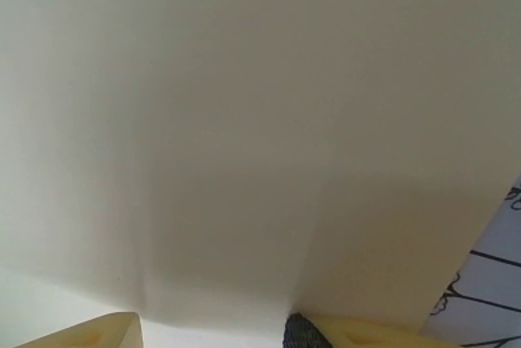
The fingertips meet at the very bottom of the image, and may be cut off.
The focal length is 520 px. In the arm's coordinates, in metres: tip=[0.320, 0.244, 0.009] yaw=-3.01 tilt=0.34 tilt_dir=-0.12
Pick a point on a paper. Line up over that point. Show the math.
Paper: at (253, 59)
Where the gripper would land: (230, 328)
Error right in the picture ≈ 0.005 m
Error up in the picture ≈ 0.050 m
Picture right, in the arm's axes = (cos(yaw), sin(yaw)) = (cos(-3.01), sin(-3.01)) = (-0.991, -0.131)
Picture up, in the arm's axes = (-sin(yaw), cos(yaw)) = (0.131, -0.991)
Move = error right · picture right + error up · picture up = 0.005 · (-0.991, -0.131) + 0.050 · (0.131, -0.991) = (0.002, -0.050) m
New position = tip + move = (0.320, 0.244) + (0.002, -0.050) = (0.322, 0.194) m
Distance to move = √(0.002² + (-0.050)²) = 0.050 m
Lined up before moving (within 0.02 m)? 0.050 ≥ 0.02, so no
